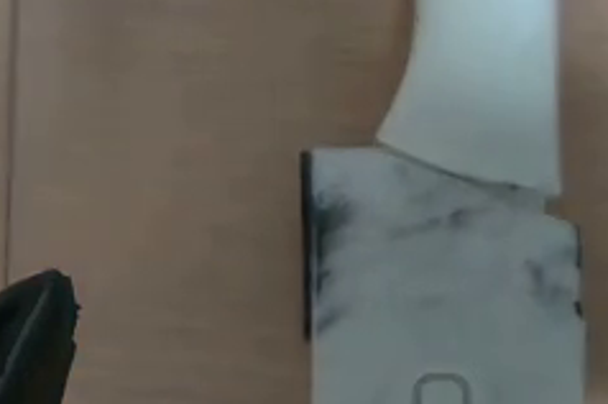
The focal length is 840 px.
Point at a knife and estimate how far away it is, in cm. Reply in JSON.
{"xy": [445, 313], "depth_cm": 14.4}
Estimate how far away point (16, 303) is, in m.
0.107
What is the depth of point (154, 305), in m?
0.159
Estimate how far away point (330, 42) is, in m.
0.159
